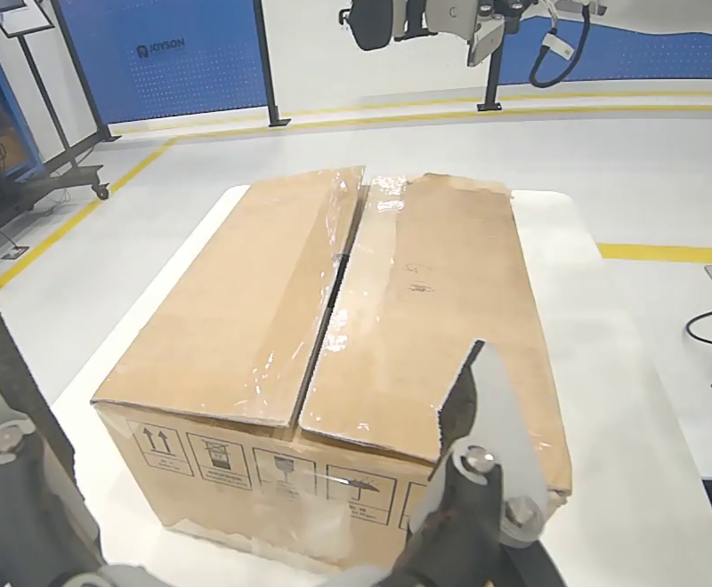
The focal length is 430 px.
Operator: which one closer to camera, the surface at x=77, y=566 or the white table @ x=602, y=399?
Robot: It looks like the surface at x=77, y=566 is nearer.
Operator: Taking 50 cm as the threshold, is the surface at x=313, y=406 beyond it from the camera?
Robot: No.
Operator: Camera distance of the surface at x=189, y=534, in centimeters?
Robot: That's 30.2 cm.
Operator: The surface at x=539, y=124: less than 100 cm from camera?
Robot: No.
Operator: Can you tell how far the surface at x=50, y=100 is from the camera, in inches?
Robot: The depth is 97.9 in.
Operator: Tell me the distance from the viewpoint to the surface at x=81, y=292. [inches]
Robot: Maybe 63.1 in.
